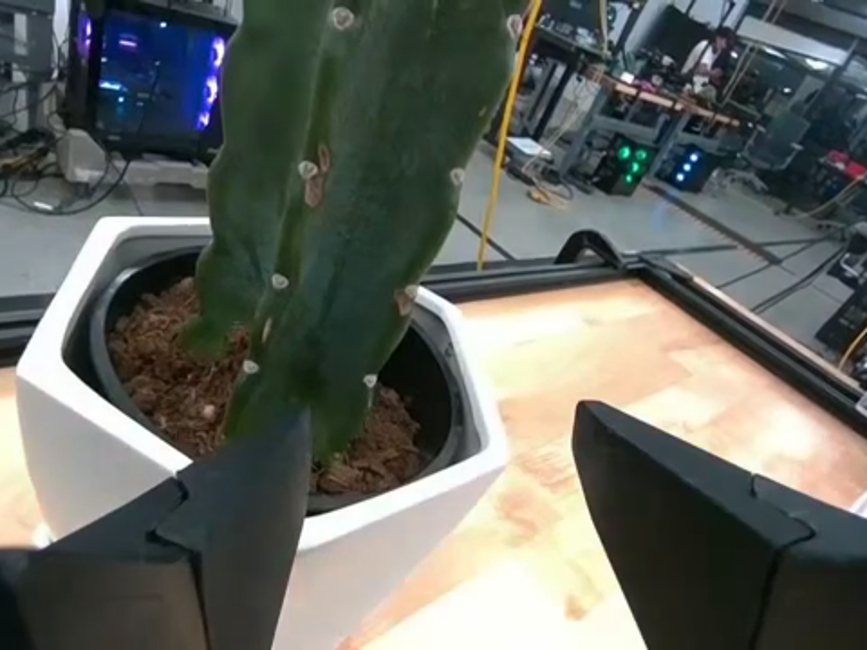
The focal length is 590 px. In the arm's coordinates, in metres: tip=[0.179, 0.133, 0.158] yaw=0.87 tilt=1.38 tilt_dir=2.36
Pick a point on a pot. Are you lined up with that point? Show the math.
Pot: pixel (374, 564)
Where the gripper would land if it went straight down: below the image
Offset right in the image ≈ 0.008 m
Offset up in the image ≈ 0.018 m
Image right, in the arm's axes = (cos(yaw), sin(yaw)) = (cos(0.87), sin(0.87)) = (0.645, 0.764)
Image up, in the arm's axes = (-sin(yaw), cos(yaw)) = (-0.764, 0.645)
Move = offset right × image right + offset up × image up = 0.008 × (0.645, 0.764) + 0.018 × (-0.764, 0.645) = (-0.009, 0.018) m
New position = tip + move = (0.179, 0.133) + (-0.009, 0.018) = (0.170, 0.151) m
Distance to move = √((-0.009)² + 0.018²) = 0.02012 m
Lined up (within 0.02 m)? 0.02012 ≥ 0.02, so no
